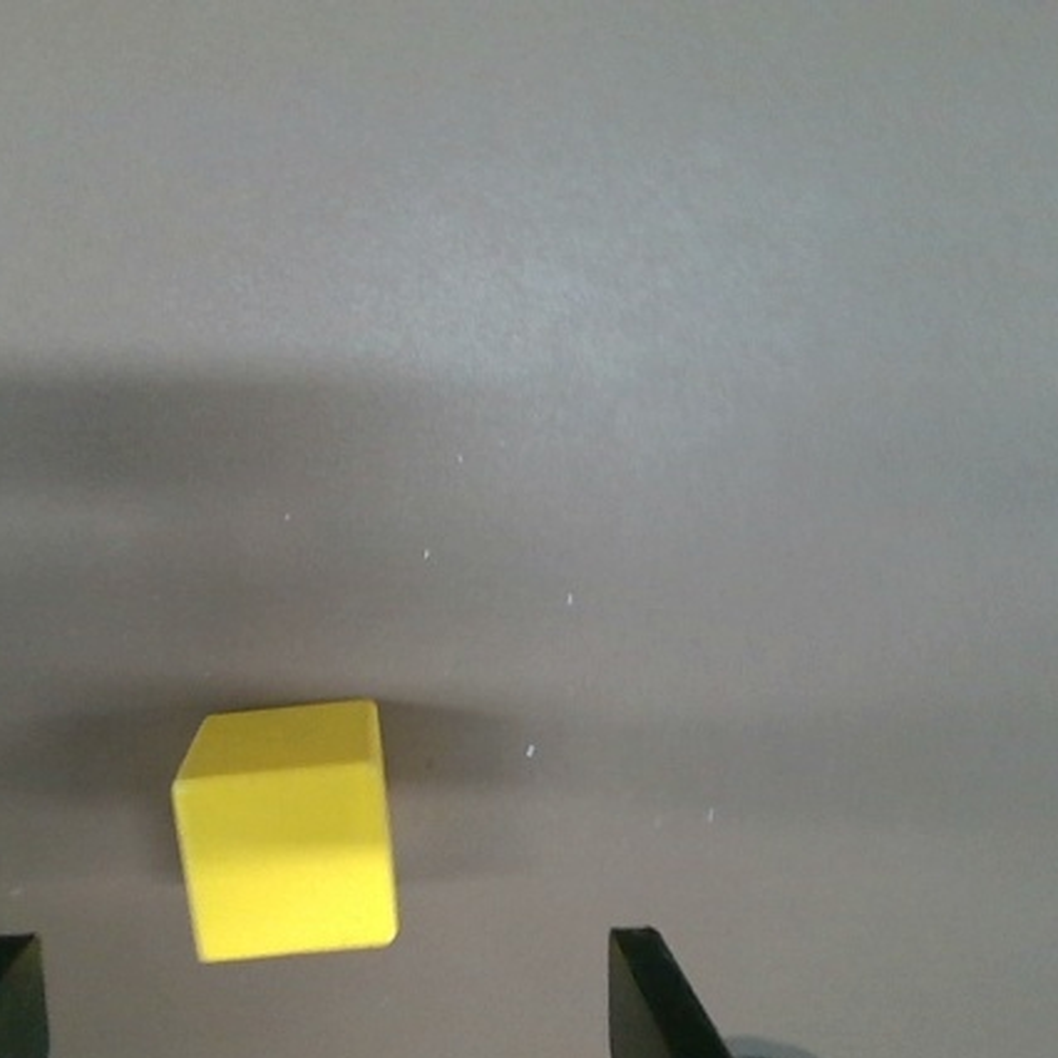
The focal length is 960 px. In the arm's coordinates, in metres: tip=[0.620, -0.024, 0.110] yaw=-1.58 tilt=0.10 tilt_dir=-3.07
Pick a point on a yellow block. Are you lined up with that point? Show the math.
Yellow block: pixel (281, 820)
Spot straight below the gripper: (340, 799)
Gap right in the image ≈ -0.014 m
Gap up in the image ≈ -0.005 m
Image right, in the arm's axes = (cos(yaw), sin(yaw)) = (cos(-1.58), sin(-1.58)) = (-0.009, -1.000)
Image up, in the arm's axes = (-sin(yaw), cos(yaw)) = (1.000, -0.009)
Move = gap right · image right + gap up · image up = -0.014 · (-0.009, -1.000) + (-0.005) · (1.000, -0.009) = (-0.005, 0.014) m
Target = tip + move = (0.620, -0.024) + (-0.005, 0.014) = (0.615, -0.010) m
Distance to move = √((-0.005)² + 0.014²) = 0.015 m
Lined up (within 0.02 m)? 0.015 < 0.02, so yes
